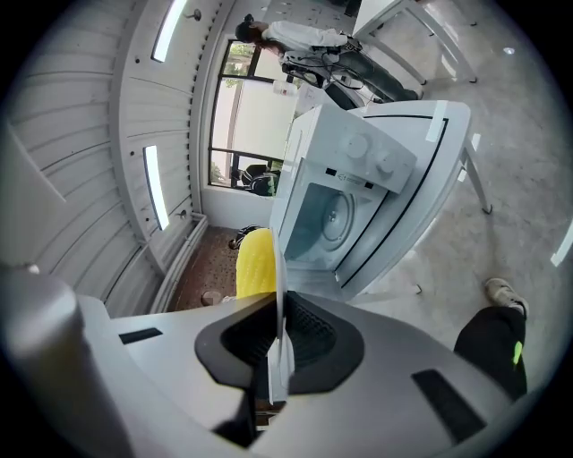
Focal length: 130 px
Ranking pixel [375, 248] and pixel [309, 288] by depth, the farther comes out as pixel [309, 288].
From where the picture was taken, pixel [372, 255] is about 0.333 m away.
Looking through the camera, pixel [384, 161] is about 0.209 m away.
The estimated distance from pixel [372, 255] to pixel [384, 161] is 0.243 m.
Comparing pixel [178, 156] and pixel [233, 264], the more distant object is pixel [233, 264].
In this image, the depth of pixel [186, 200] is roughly 2.804 m.
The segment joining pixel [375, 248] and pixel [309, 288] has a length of 0.226 m.
